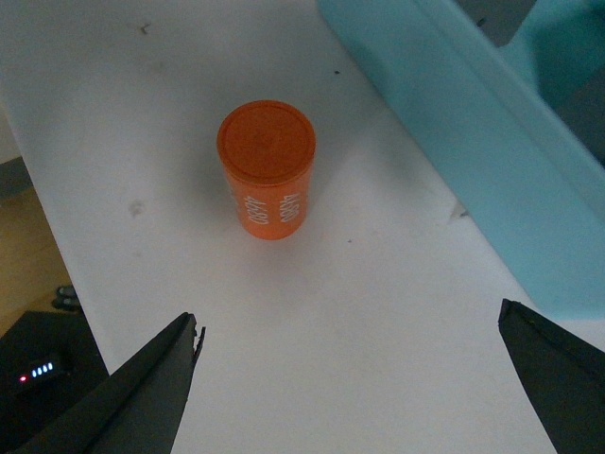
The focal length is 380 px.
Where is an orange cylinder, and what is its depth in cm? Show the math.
Position in the image: (266, 141)
Edges: (228, 182), (314, 155)
Apparent span = √((314 - 228)² + (182 - 155)²) = 90 px
Physical span ≈ 4.1 cm
Depth = focal length × physical span / apparent span = 380 × 4.1 / 90 = 17.3 cm
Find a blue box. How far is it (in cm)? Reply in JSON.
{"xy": [465, 95], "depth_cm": 19.3}
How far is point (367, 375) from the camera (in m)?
0.213
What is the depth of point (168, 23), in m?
0.291
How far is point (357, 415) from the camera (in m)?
0.206
